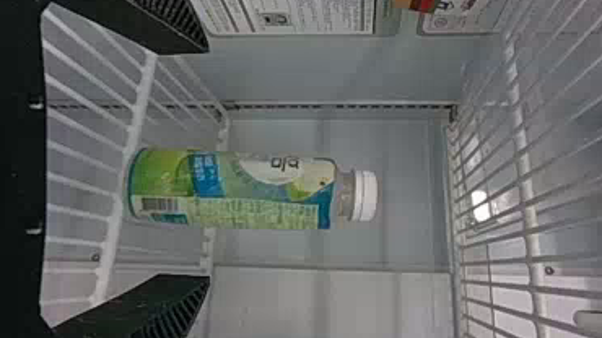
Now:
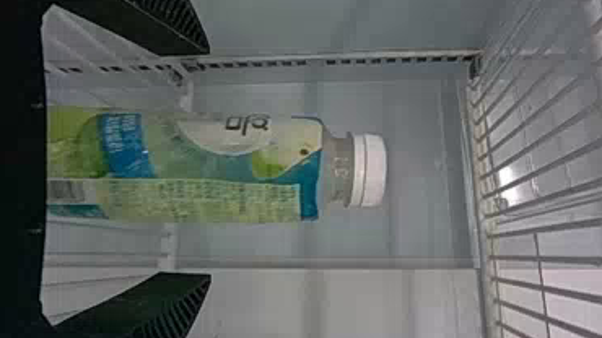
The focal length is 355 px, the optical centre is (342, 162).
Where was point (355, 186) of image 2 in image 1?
[355, 206]
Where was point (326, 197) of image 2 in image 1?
[335, 214]
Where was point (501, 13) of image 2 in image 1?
[469, 78]
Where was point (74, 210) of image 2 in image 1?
[168, 218]
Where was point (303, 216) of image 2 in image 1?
[319, 226]
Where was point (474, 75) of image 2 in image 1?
[452, 120]
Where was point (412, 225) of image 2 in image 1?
[401, 237]
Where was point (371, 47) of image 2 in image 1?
[371, 97]
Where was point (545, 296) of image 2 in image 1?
[492, 290]
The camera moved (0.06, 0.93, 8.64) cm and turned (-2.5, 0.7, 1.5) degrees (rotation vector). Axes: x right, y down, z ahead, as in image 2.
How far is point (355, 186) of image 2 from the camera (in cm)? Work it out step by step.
Match in image 1: (355, 206)
Lens distortion: small
Corrected for the turn = (355, 206) rotated by (2.5, -0.7, -1.5) degrees = (352, 190)
Parallax in y = 190 − 186 = 4 px, too small to triangulate
Estimated depth ≈ 17.7 cm
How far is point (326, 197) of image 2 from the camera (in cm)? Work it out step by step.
Match in image 1: (335, 214)
Lens distortion: small
Corrected for the turn = (335, 214) rotated by (2.5, -0.7, -1.5) degrees = (332, 199)
Parallax in x = 332 − 326 = 6 px, too small to triangulate
Estimated depth ≈ 17.9 cm
